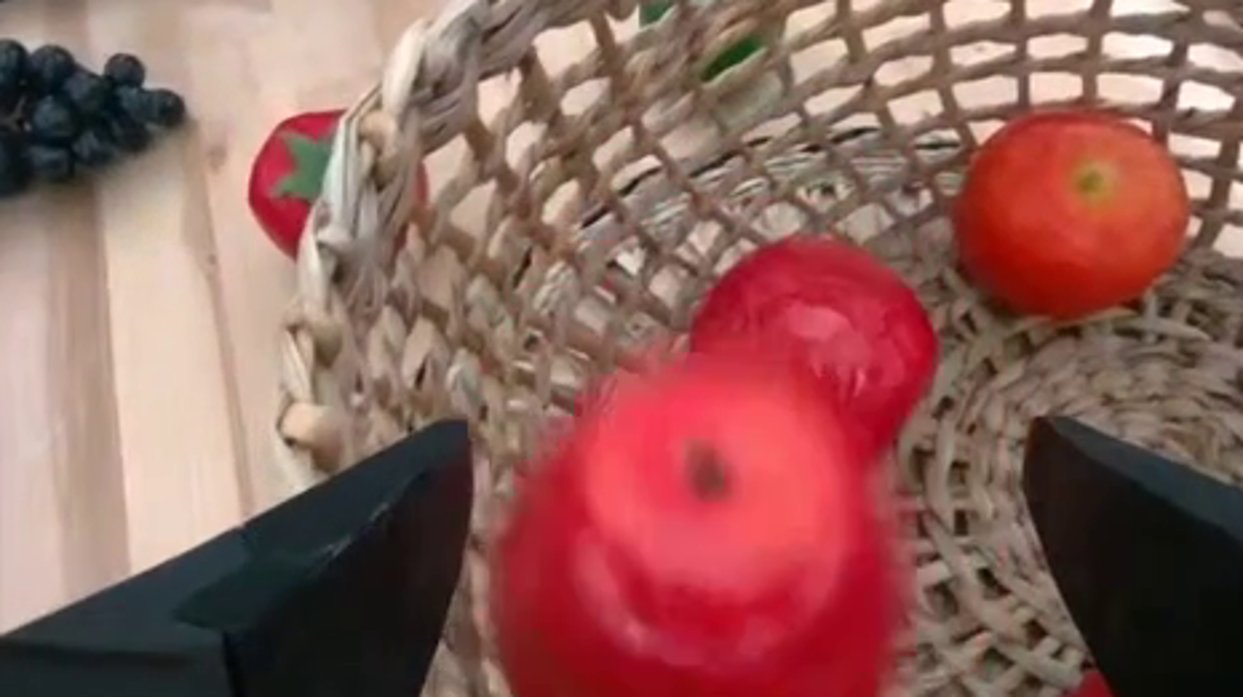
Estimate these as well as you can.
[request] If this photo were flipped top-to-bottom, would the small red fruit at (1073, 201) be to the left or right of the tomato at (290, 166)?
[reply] right
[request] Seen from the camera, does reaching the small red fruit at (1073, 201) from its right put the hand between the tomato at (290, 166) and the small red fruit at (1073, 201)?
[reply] no
